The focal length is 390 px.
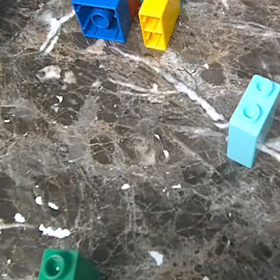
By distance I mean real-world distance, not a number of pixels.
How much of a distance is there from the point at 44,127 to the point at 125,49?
0.242ft

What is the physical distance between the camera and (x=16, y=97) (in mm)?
268

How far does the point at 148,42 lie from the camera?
269mm

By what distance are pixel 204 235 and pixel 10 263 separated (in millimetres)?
104

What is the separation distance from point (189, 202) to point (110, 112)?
2.93 inches

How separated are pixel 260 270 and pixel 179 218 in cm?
4.8

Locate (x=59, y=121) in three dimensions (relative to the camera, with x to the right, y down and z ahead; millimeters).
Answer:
(-50, -12, 255)

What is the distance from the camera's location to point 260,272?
0.199 metres

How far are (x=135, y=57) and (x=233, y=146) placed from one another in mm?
97

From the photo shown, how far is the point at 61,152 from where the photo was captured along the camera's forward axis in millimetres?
245

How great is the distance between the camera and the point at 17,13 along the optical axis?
0.303 meters

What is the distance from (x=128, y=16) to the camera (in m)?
0.270

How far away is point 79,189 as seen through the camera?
233 mm

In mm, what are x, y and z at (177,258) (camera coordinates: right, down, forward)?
(20, 56, 208)

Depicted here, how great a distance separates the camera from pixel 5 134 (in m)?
0.257

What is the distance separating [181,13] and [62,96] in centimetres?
10.2

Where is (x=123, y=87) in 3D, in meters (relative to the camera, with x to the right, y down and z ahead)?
(-0.010, -0.033, 0.259)

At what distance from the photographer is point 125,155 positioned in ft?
0.781
